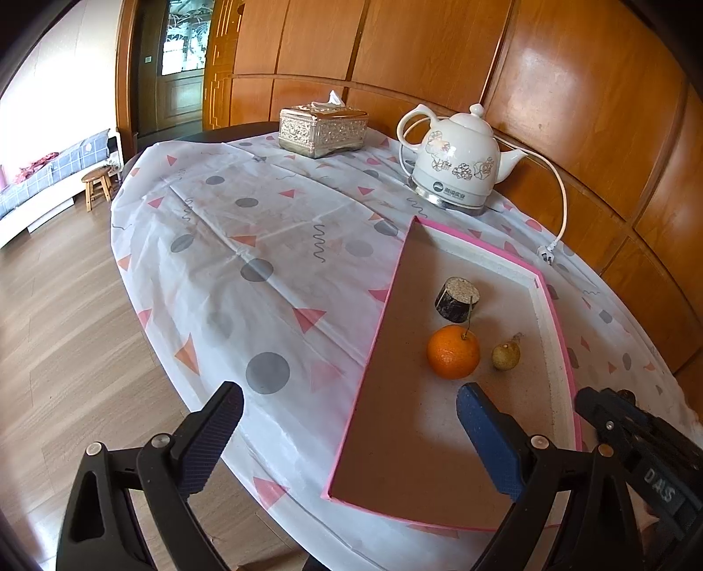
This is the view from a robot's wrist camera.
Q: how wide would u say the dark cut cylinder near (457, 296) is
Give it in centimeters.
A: 3.0
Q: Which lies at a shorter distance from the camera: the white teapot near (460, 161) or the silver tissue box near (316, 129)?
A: white teapot
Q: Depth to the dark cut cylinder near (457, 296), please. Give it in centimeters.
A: 21.9
